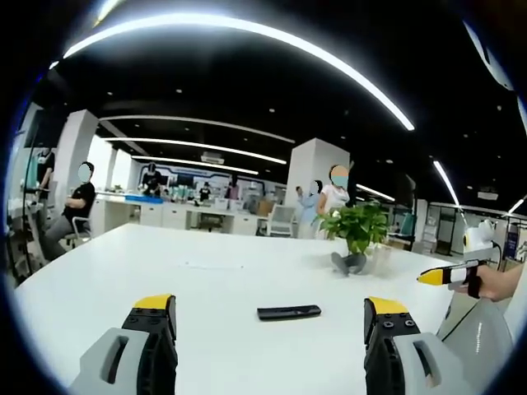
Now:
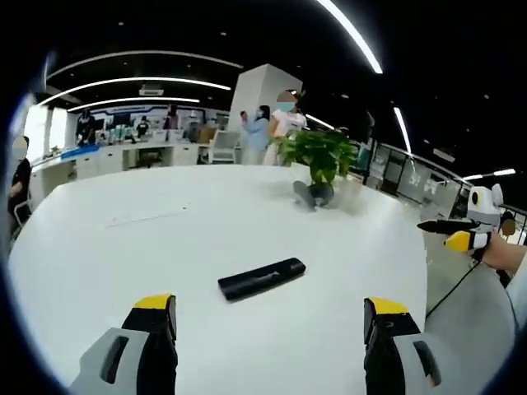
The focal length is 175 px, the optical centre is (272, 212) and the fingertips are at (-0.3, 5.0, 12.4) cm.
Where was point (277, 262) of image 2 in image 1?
[302, 306]
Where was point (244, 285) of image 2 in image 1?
[275, 314]
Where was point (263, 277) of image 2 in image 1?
[289, 312]
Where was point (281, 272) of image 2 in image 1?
[302, 312]
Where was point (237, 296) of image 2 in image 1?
[268, 319]
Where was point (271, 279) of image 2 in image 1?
[294, 314]
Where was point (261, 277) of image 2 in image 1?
[287, 311]
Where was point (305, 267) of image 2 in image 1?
[320, 311]
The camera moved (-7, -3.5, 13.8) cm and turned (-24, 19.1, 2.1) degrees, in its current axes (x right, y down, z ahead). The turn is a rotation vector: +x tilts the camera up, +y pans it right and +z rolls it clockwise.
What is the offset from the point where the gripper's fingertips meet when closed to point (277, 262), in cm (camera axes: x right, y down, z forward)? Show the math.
In image 1: (302, 306)
Lens distortion: too large to triangulate
Depth by eye ≈ 28.9 cm
Right of the camera ≈ 0.8 cm
Down from the camera ≈ 8.5 cm
Offset = (right, down, depth) - fingertips = (0.8, 8.5, 28.9) - (-0.3, 5.0, 12.4) = (1.1, 3.5, 16.5) cm
Between the fingers? no
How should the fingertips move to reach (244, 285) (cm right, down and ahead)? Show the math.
In image 1: (275, 314)
Lens distortion: too large to triangulate
Depth by eye ≈ 22.9 cm
Right of the camera ≈ -3.9 cm
Down from the camera ≈ 10.3 cm
Offset = (right, down, depth) - fingertips = (-3.9, 10.3, 22.9) - (-0.3, 5.0, 12.4) = (-3.6, 5.3, 10.5) cm
Between the fingers? no
